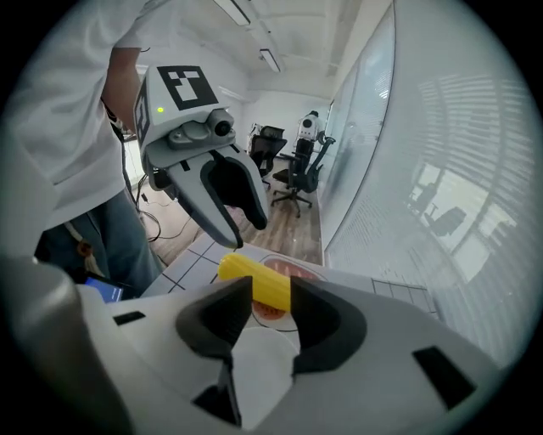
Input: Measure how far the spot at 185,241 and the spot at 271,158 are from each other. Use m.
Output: Around 1.423m, point to point.
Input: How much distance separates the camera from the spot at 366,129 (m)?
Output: The camera is 0.775m from the spot at 366,129.
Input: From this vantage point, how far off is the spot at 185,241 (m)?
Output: Around 1.052m.
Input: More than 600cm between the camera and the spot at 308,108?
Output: No.
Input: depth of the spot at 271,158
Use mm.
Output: The spot at 271,158 sits about 1648mm away.
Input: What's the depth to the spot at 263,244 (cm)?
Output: I'd say 117.8cm.
